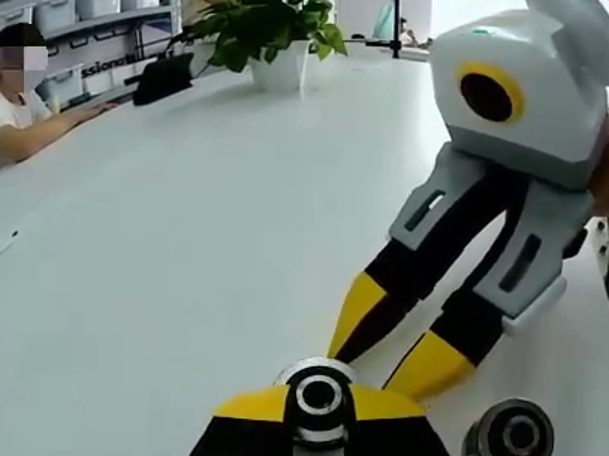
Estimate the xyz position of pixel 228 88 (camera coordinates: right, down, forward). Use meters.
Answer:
(-0.221, -0.393, 0.821)

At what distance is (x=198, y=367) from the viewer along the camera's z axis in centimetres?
15.4

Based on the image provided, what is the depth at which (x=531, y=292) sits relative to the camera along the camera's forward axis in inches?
3.70

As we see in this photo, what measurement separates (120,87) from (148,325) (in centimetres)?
231.3

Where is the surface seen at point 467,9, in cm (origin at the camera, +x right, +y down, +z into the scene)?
(239.6, -344.7, 355.6)

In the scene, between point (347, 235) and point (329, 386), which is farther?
point (347, 235)

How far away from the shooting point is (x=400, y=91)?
715 millimetres

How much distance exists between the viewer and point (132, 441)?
11.5 centimetres

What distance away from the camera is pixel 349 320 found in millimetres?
144

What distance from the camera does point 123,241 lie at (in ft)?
0.83

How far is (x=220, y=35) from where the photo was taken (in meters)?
0.62

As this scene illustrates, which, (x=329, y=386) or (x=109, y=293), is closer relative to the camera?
(x=329, y=386)

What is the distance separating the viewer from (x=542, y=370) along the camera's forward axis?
0.13 metres

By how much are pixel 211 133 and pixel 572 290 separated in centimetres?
50.3

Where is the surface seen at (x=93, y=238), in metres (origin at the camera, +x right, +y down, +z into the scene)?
(-0.207, 0.007, 0.260)

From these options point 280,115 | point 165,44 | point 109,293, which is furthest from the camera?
point 165,44

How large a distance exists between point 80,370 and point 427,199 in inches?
8.91

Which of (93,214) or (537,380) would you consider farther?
(93,214)

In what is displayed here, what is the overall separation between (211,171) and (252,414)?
311mm

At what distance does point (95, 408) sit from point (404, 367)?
16.6 cm

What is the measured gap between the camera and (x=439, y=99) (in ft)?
0.39

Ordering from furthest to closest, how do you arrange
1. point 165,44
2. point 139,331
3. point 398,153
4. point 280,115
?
point 165,44 → point 280,115 → point 398,153 → point 139,331

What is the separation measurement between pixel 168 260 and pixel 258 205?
3.77 inches
